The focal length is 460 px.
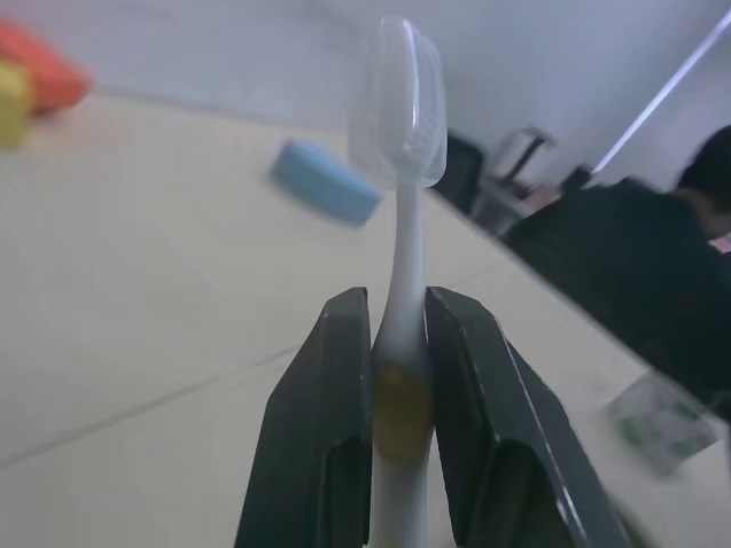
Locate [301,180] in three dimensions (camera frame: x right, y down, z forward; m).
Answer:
(-0.064, -0.093, 0.451)

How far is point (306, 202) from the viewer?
445 mm

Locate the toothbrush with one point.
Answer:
[402, 231]

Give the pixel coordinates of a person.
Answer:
(643, 274)

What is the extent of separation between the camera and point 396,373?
3.15 inches

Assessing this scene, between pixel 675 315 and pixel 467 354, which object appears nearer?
pixel 467 354

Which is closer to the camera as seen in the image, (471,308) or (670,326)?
(471,308)

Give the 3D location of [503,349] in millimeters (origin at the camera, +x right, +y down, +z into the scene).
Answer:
(21, 12, 71)

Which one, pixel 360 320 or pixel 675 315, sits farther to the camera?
pixel 675 315

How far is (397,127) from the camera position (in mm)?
119

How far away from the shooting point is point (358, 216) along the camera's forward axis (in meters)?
0.463

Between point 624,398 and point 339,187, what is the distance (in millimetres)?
351

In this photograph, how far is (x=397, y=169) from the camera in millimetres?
116

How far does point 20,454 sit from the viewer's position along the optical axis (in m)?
0.174

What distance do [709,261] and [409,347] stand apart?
99.6 cm

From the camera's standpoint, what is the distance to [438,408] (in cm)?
7.7

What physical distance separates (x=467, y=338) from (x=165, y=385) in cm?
19.9

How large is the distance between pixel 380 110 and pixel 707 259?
3.170ft

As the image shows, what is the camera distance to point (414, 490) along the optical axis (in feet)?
0.273
